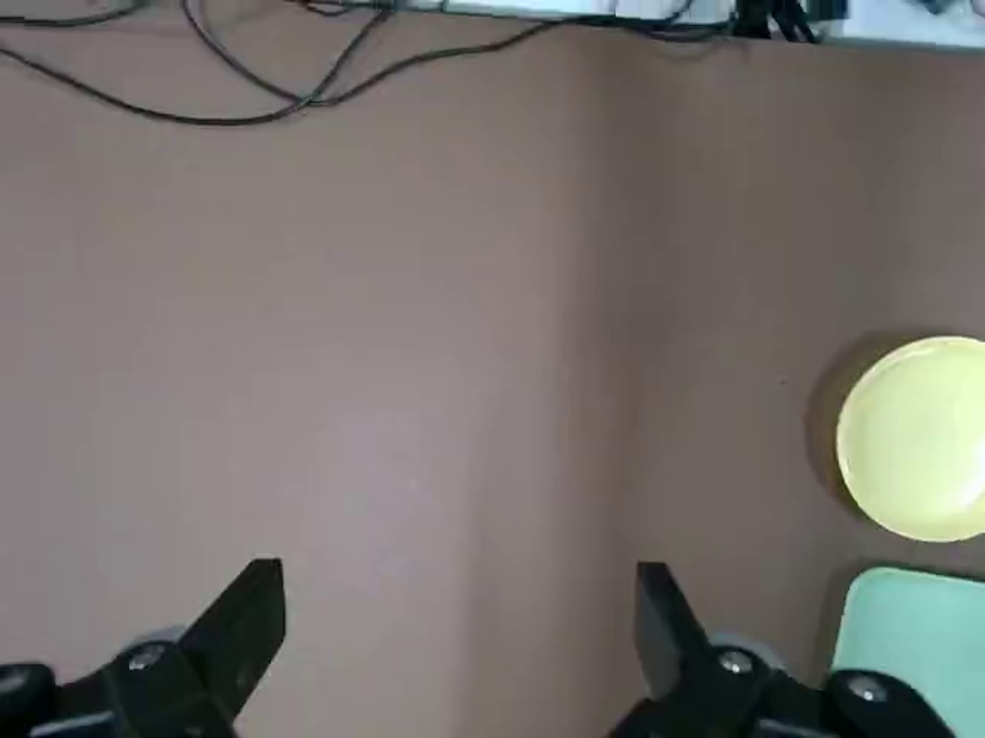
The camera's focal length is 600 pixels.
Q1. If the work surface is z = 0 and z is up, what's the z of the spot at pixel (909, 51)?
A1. It's 0 millimetres up.

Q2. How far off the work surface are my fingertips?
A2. The tips are 400 millimetres up.

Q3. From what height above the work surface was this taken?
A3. It's 551 millimetres up.

